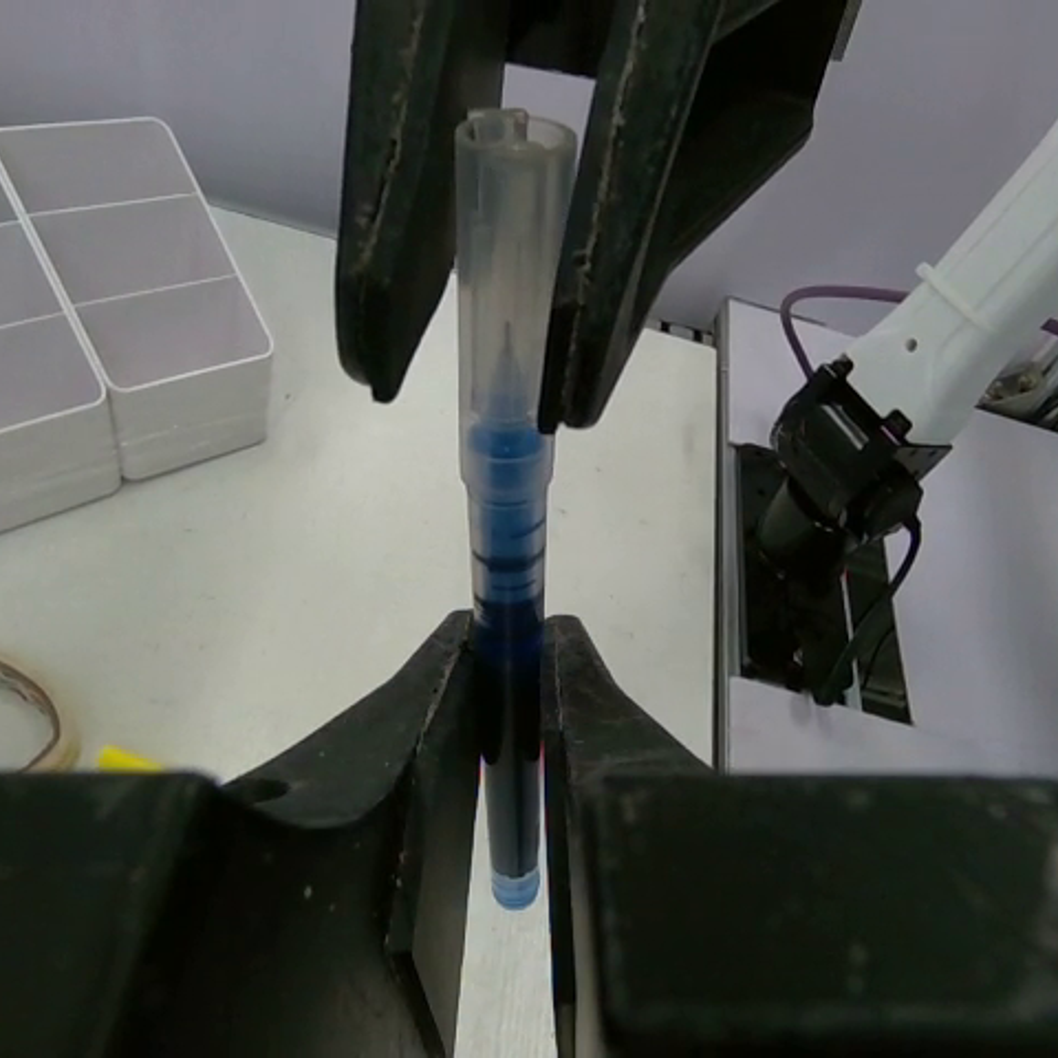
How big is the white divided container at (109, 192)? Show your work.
Real size ~ 19.7 cm
Opposite edges: (83, 124), (216, 455)
Size in the image = sqrt((216 - 83)**2 + (455 - 124)**2) = 357 px
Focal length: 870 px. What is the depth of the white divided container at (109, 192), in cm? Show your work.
Depth = focal length * real size / size in the image = 870 * 19.7 / 357 = 48.0 cm
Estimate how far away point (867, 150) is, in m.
0.659
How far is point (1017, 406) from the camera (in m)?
0.762
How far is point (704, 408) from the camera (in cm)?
67.3
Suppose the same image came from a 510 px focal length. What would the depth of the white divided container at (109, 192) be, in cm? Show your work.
Depth = focal length * real size / size in the image = 510 * 19.7 / 357 = 28.1 cm
